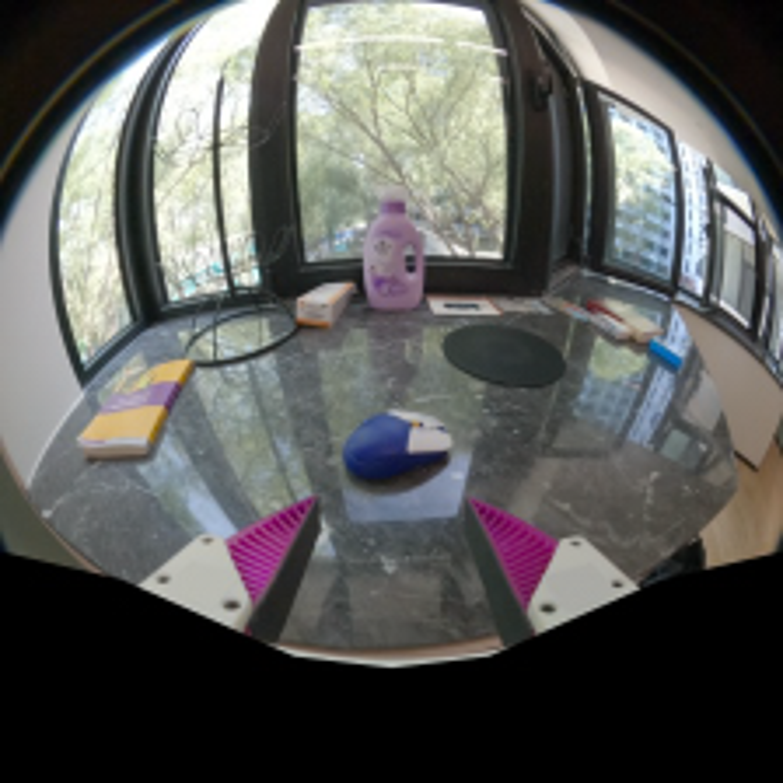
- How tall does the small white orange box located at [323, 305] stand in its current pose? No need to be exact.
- Its top is 2 inches up.
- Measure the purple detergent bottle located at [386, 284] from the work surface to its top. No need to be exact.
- Its top is 10 inches up.
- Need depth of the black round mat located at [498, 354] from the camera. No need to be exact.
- Its depth is about 19 inches.
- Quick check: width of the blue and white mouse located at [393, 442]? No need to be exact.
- That'd be about 2 inches.
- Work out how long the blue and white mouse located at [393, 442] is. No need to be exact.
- My estimate is 4 inches.
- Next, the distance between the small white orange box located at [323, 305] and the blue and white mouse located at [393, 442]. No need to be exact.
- About 15 inches.
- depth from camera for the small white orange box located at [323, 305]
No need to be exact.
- Roughly 22 inches.
